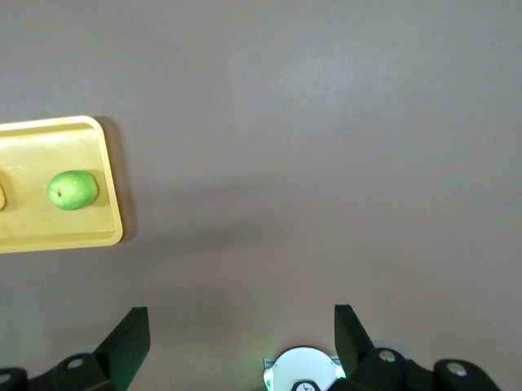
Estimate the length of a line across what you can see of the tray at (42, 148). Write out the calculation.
Actual size ~ 26.3 cm
Opposite edges: (52, 119), (61, 248)
Apparent size = sqrt((61 - 52)**2 + (248 - 119)**2) = 129 px
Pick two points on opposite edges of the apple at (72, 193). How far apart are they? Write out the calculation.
Actual size ~ 7.4 cm
Opposite edges: (65, 171), (78, 208)
Apparent size = sqrt((78 - 65)**2 + (208 - 171)**2) = 39 px
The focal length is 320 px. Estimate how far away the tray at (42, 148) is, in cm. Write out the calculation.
Distance = focal length * actual size / apparent size = 320 * 26.3 / 129 = 65.2 cm
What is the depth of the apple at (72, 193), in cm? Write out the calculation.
Distance = focal length * actual size / apparent size = 320 * 7.4 / 39 = 60.7 cm
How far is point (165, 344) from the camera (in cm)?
73.3
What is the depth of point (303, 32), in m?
0.56
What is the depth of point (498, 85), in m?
0.56
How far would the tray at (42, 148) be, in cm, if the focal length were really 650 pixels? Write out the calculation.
Distance = focal length * actual size / apparent size = 650 * 26.3 / 129 = 132.5 cm
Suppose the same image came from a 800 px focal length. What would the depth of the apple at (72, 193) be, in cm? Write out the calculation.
Distance = focal length * actual size / apparent size = 800 * 7.4 / 39 = 151.8 cm
